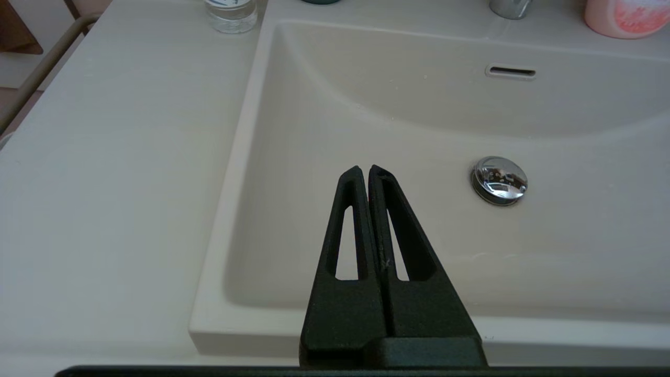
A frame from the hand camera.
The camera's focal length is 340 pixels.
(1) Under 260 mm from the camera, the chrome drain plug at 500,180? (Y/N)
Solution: N
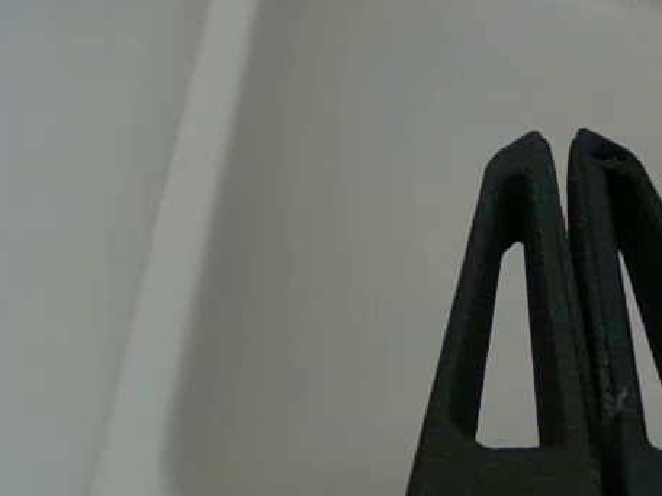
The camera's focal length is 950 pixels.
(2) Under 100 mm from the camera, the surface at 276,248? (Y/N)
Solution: N
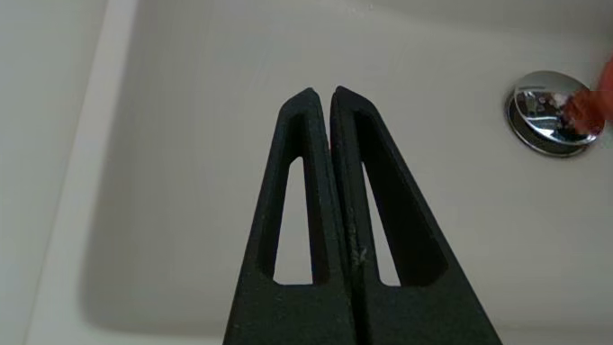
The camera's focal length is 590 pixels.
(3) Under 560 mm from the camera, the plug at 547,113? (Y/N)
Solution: Y
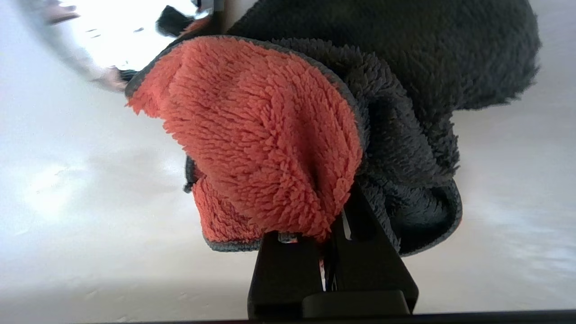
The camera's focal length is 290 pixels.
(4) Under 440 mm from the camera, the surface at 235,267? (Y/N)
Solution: Y
